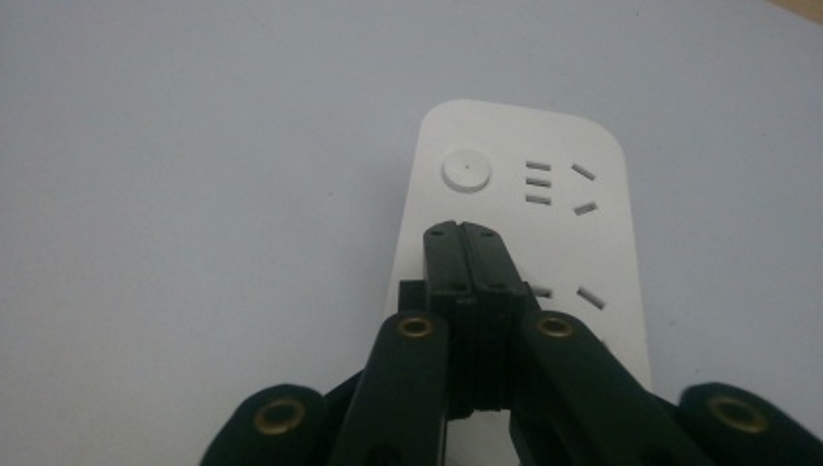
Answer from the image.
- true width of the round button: 14 millimeters
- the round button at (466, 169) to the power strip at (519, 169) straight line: 17 millimeters
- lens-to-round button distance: 125 millimeters
